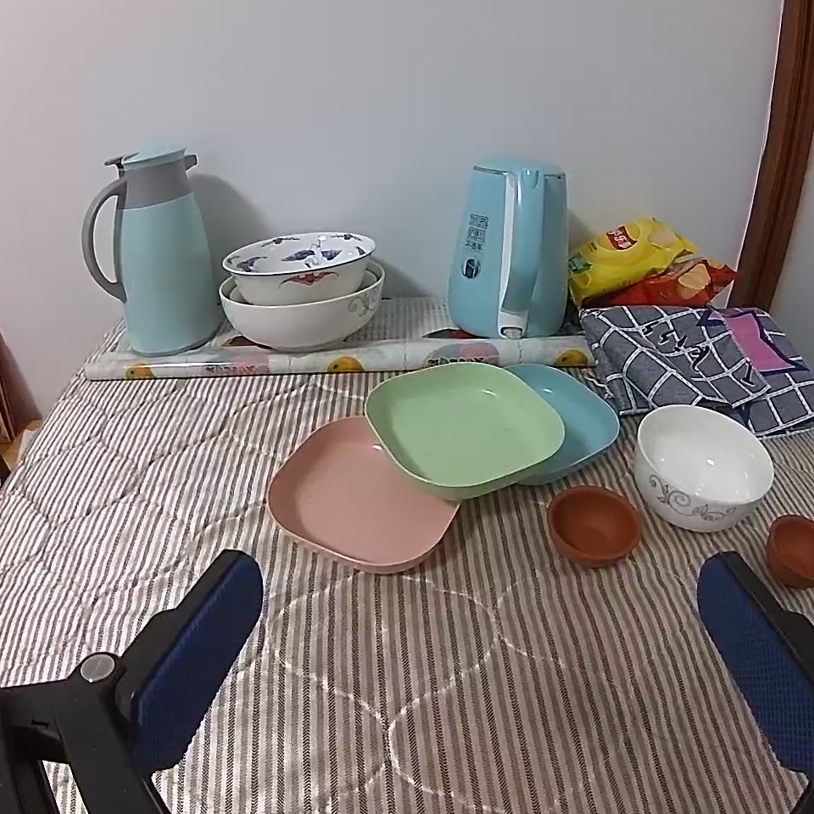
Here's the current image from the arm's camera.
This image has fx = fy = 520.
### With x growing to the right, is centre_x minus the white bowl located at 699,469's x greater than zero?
No.

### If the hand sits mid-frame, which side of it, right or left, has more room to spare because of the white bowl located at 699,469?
Left.

